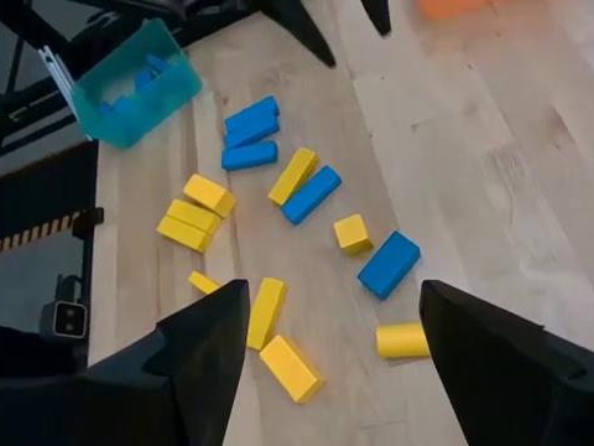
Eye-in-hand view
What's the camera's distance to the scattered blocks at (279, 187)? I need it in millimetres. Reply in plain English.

The scattered blocks at (279, 187) lies at roughly 478mm from the camera.

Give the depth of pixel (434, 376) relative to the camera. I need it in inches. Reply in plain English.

Pixel (434, 376) has a depth from the camera of 14.1in.

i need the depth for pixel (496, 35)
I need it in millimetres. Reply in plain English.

Looking through the camera, pixel (496, 35) is about 466mm away.

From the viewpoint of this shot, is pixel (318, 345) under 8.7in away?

No

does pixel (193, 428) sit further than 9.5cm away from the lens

No

